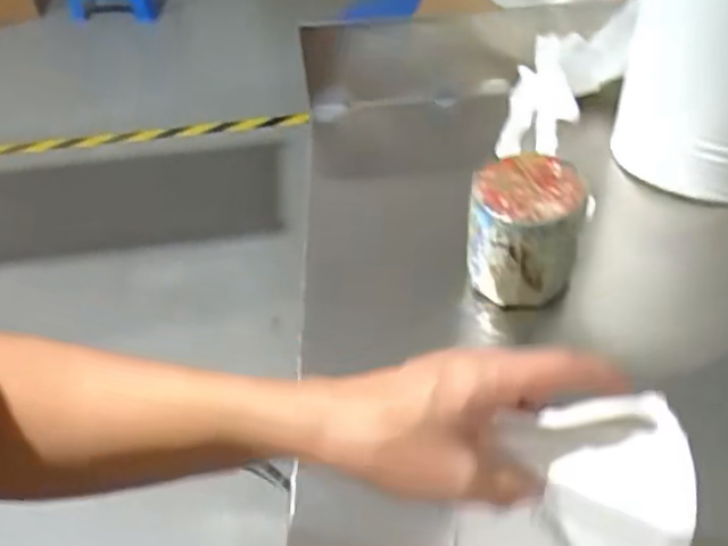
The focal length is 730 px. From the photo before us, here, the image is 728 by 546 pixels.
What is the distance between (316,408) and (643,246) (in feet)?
1.565

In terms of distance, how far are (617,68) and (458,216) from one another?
246 millimetres

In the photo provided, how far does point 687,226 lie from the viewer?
26.70 inches

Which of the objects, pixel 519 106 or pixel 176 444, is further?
pixel 519 106

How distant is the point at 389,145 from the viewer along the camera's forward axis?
2.663 feet

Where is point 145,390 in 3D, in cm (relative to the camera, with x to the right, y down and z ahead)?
(-10.6, 5.7, 35.6)

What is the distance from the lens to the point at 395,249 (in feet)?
3.102

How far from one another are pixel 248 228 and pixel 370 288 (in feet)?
4.681

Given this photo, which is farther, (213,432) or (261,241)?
(261,241)

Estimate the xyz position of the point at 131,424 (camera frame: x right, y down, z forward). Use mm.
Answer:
(-112, 73, 352)

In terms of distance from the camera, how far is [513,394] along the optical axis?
341 millimetres

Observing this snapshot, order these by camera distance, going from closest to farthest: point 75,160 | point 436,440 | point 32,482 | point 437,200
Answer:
point 436,440
point 32,482
point 437,200
point 75,160

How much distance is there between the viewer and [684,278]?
0.741m

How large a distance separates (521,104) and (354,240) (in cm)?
30.8

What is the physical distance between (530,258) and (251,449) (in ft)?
0.920

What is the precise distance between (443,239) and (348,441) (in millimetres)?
610

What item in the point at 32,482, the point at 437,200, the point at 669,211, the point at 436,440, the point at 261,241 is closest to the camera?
the point at 436,440

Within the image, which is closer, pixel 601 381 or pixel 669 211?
pixel 601 381

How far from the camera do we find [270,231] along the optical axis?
2.246 meters

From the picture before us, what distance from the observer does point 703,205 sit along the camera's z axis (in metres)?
0.658

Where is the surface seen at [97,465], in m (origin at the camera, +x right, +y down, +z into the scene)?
(-0.131, 0.095, 0.360)

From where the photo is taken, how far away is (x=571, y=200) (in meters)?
0.538

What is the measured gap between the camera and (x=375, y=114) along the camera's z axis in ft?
2.576
